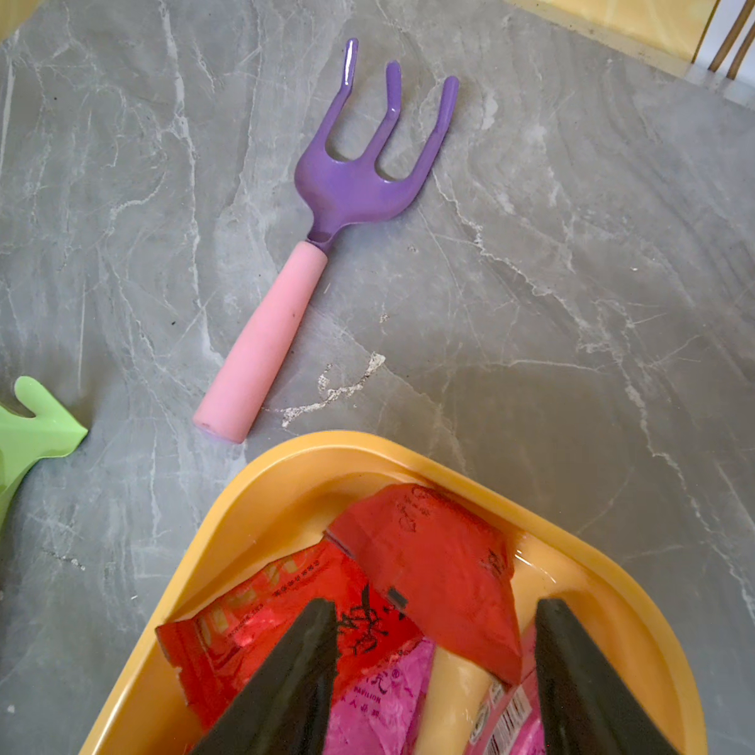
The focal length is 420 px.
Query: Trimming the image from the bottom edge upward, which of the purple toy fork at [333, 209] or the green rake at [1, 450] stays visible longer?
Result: The purple toy fork
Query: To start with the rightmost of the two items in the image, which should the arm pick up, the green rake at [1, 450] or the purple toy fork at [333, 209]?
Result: The purple toy fork
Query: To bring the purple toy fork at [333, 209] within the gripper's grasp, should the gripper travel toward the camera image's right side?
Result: No
